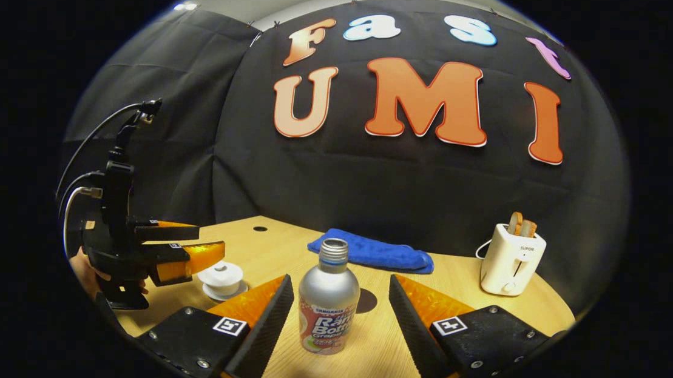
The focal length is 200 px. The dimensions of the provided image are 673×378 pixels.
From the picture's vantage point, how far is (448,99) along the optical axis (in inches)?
16.61

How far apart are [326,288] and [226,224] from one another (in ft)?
2.223

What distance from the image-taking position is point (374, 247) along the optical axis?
0.490 meters

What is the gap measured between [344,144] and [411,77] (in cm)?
32.2

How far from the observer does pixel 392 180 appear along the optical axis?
54.9cm

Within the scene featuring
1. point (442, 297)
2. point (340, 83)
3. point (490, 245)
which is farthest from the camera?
point (340, 83)

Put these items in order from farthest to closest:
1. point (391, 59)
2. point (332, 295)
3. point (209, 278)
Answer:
point (391, 59) → point (209, 278) → point (332, 295)

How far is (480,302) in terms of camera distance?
255 mm

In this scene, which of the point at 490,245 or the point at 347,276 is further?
the point at 490,245

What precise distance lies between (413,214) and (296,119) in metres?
0.548

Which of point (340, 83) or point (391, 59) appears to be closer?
point (391, 59)

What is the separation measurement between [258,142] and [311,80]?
36.4cm

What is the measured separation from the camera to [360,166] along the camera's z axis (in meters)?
0.584

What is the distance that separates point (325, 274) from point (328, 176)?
50.5cm

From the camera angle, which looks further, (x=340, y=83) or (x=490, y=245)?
(x=340, y=83)

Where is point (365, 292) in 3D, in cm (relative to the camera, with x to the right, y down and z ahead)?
(5.8, 23.9, 34.3)

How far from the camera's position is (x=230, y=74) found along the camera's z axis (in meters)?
0.815

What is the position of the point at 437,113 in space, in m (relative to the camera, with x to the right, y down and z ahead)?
(0.275, -0.239, 0.447)

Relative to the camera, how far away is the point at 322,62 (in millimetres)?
595

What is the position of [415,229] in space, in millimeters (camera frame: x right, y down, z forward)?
(241, 140, 542)

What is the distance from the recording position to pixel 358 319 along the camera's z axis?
0.835ft

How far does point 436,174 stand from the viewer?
0.486 metres

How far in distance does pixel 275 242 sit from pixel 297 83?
2.171 feet
